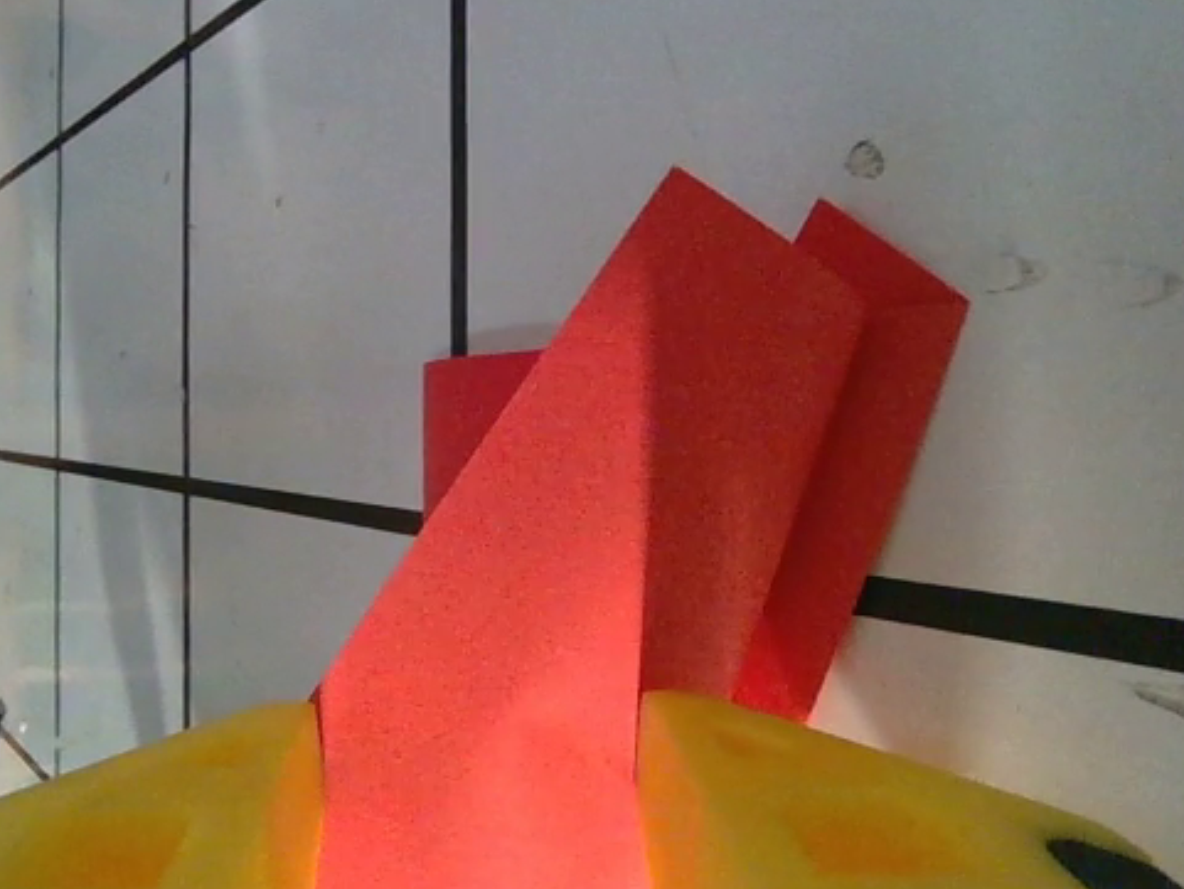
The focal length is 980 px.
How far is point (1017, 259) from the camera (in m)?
0.081
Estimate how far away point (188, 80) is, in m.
0.221
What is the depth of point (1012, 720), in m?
0.081
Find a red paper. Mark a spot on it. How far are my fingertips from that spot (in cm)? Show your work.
Where the fingertips would meet: pixel (473, 748), depth ≈ 9.3 cm
Red paper: pixel (626, 501), depth ≈ 9.3 cm
Ahead = object depth - fingertip depth = 9.3 - 9.3 = 0.0 cm
Right of the fingertips ≈ 1.5 cm
Down from the fingertips ≈ -2.4 cm
Total distance = sqrt(ahead^2 + right^2 + down^2) = sqrt(0.0^2 + 1.5^2 + (-2.4)^2) = 2.8 cm
